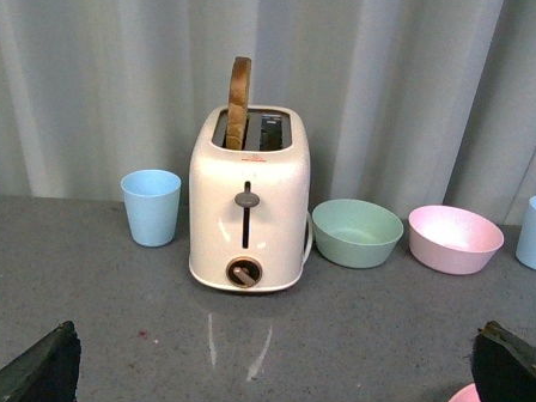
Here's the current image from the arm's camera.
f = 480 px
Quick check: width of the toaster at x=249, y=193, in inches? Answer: ~4.9 in
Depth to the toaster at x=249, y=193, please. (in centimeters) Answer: ~46.8 cm
